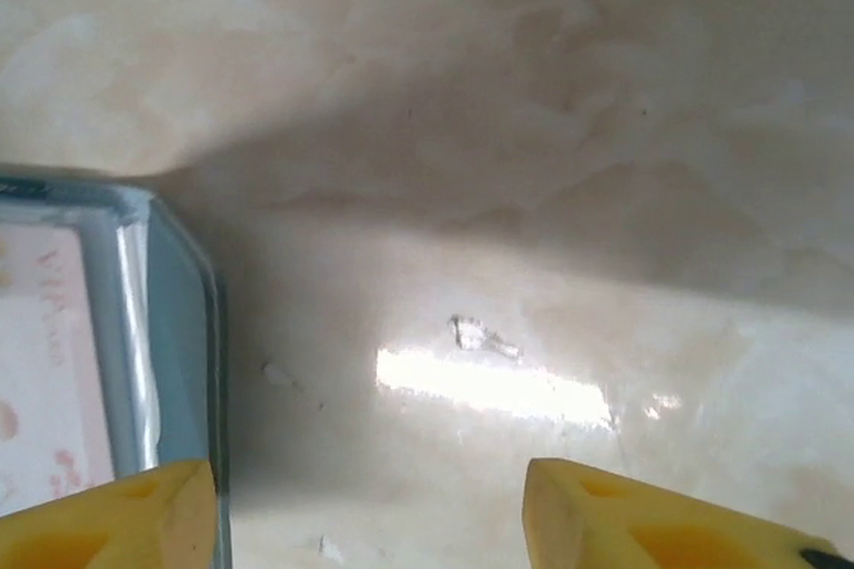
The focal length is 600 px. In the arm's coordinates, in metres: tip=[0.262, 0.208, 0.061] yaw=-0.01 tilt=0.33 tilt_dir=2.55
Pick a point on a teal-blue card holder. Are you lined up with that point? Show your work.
Teal-blue card holder: pixel (191, 301)
Going straight down, the gripper lands at: (429, 351)
Error right in the image ~ -0.058 m
Error up in the image ~ 0.009 m
Image right, in the arm's axes = (cos(yaw), sin(yaw)) = (cos(-0.01), sin(-0.01)) = (1.000, -0.010)
Image up, in the arm's axes = (-sin(yaw), cos(yaw)) = (0.010, 1.000)
Move = error right * image right + error up * image up = -0.058 * (1.000, -0.010) + 0.009 * (0.010, 1.000) = (-0.058, 0.010) m
Goal = tip + move = (0.262, 0.208) + (-0.058, 0.010) = (0.204, 0.218) m
Distance to move = sqrt((-0.058)**2 + 0.010**2) = 0.059 m
Lined up (within 0.02 m)? 0.059 >= 0.02, so no
